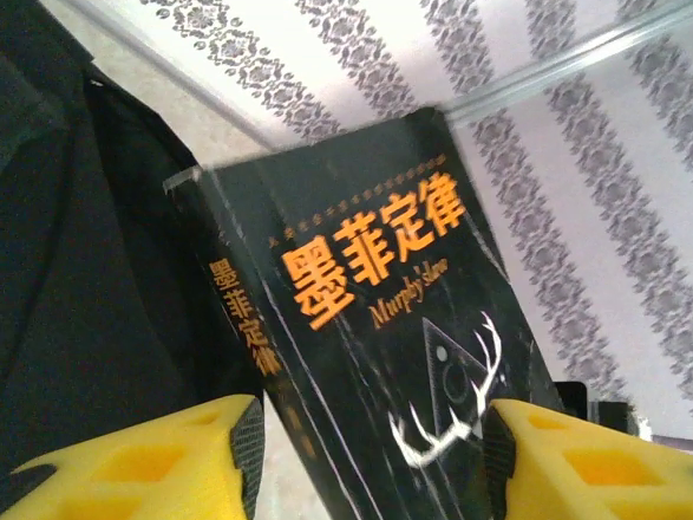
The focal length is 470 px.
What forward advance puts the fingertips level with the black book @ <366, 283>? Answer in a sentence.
The fingertips would draw even with the black book @ <366, 283> after a forward move of 3.3 inches.
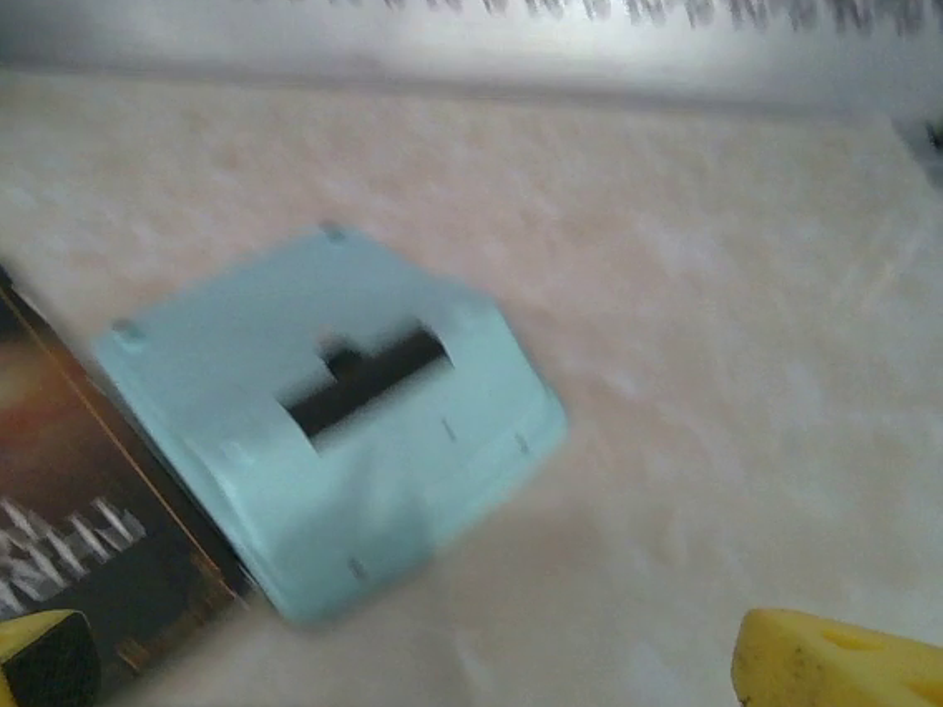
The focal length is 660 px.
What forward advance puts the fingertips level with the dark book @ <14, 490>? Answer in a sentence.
The fingertips would draw even with the dark book @ <14, 490> after a forward move of 4.0 inches.
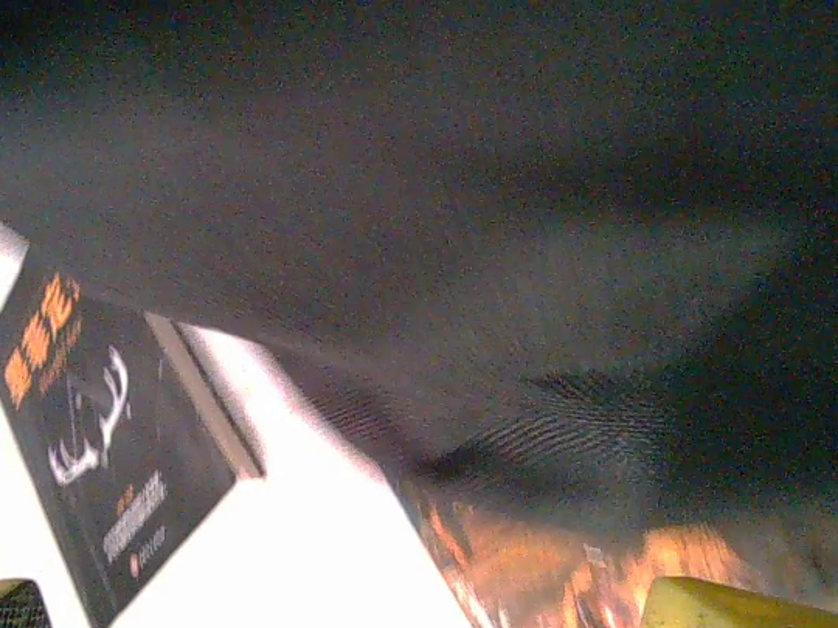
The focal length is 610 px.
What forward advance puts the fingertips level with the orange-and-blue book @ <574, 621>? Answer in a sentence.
The fingertips would draw even with the orange-and-blue book @ <574, 621> after a forward move of 2.4 inches.
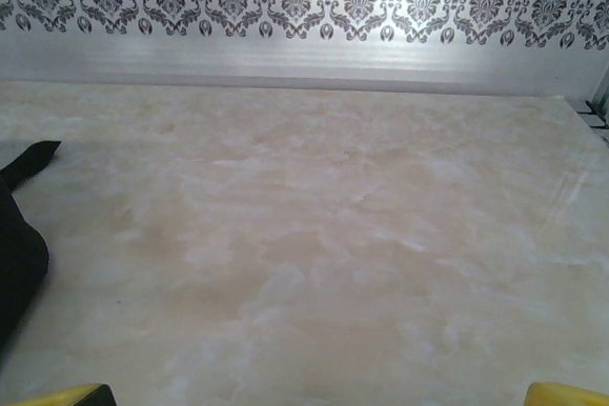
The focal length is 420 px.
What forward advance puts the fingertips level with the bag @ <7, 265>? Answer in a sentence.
The fingertips would draw even with the bag @ <7, 265> after a forward move of 4.3 inches.
